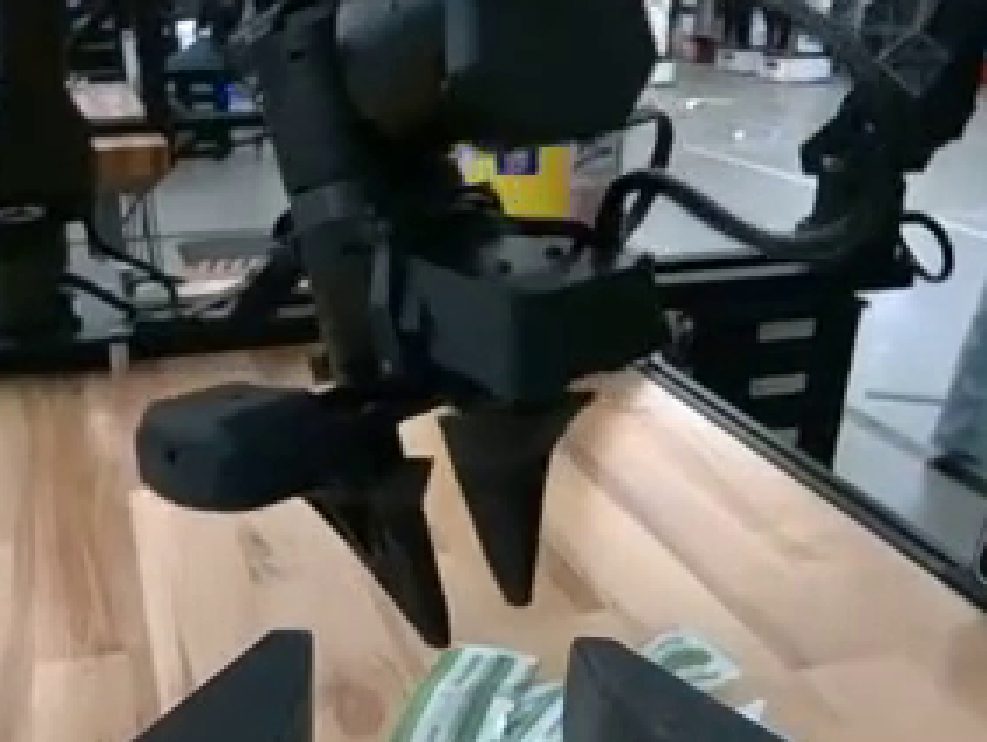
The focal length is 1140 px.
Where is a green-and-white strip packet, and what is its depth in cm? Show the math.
Pixel: (453, 722)
Edges: (409, 697), (497, 741)
Span in pixels = sqrt((497 - 409)^2 + (741 - 697)^2) = 98 px
True span: about 3.4 cm
Depth = focal length * true span / span in pixels = 1140 * 3.4 / 98 = 39.6 cm
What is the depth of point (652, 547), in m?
0.486
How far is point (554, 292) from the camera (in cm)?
30.0
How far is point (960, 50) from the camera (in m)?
0.732
